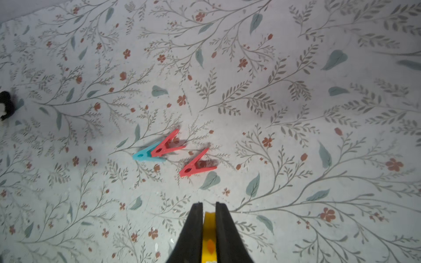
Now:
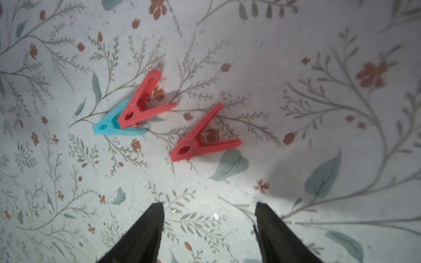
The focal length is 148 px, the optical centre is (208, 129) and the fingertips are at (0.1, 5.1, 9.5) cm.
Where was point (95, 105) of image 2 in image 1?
[134, 142]
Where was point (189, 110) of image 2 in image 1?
[192, 150]
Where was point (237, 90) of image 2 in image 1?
[216, 142]
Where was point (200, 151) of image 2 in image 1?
[196, 171]
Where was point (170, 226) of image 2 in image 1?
[171, 222]
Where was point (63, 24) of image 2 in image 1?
[124, 97]
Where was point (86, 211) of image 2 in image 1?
[105, 217]
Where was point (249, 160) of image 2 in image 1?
[220, 177]
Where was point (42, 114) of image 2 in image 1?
[89, 144]
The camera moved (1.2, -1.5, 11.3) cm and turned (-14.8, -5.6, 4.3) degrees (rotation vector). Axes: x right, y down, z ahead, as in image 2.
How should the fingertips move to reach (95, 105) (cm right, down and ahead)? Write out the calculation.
Same point in image 1: (134, 142)
Lens distortion: small
With the camera's turn undone = (134, 142) rotated by (14.8, 5.6, -4.3) degrees = (151, 109)
Parallax in x = 151 - 95 = 56 px
Pixels from centre = 151 - 208 = -57 px
Depth = (focal length * move right - pixels from centre * move ahead) / parallax = (148 * 1.2 - (-57) * 11.3) / 56 = (177.6 - (-644.1)) / 56 = 821.7 / 56 = 14.7 cm
Right of the camera: about -11.2 cm
Down from the camera: about -2.2 cm
From the fingertips = (right, down, depth) - fingertips = (-11.2, -2.2, 14.7) - (0.1, 5.1, 9.5) = (-11.3, -7.3, 5.2) cm
If I closed now, would that point be between the fingertips? no
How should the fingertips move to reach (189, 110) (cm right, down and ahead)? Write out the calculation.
Same point in image 1: (192, 150)
Lens distortion: small, but non-square pixels can throw off triangulation
Depth by eye: about 11.7 cm
Right of the camera = (x - centre x) * depth / focal length = (189 - 208) * 11.7 / 148 = -1.5 cm
Down from the camera = (y - centre y) * depth / focal length = (110 - 129) * 11.7 / 148 = -1.5 cm
From the fingertips = (right, down, depth) - fingertips = (-1.5, -1.5, 11.7) - (0.1, 5.1, 9.5) = (-1.6, -6.6, 2.2) cm
If I closed now, would that point be between the fingertips? no
